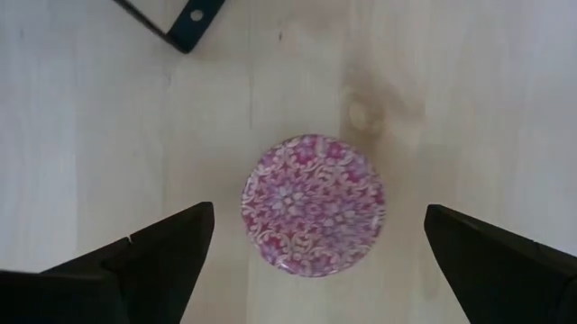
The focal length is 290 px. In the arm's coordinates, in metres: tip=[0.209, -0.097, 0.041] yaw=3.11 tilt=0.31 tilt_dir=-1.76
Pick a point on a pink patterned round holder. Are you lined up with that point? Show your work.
Pink patterned round holder: pixel (314, 206)
Spot straight below the gripper: (313, 209)
Error right in the picture: about 0.000 m
Error up in the picture: about 0.002 m
Picture right, in the arm's axes = (cos(yaw), sin(yaw)) = (cos(3.11), sin(3.11)) = (-1.000, 0.032)
Picture up, in the arm's axes = (-sin(yaw), cos(yaw)) = (-0.032, -1.000)
Move = error right * picture right + error up * picture up = 0.000 * (-1.000, 0.032) + 0.002 * (-0.032, -1.000) = (0.000, -0.002) m
Goal = tip + move = (0.209, -0.097) + (0.000, -0.002) = (0.209, -0.099) m
Distance to move = sqrt(0.000^2 + (-0.002)^2) = 0.002 m
Lined up (within 0.02 m)? 0.002 < 0.02, so yes
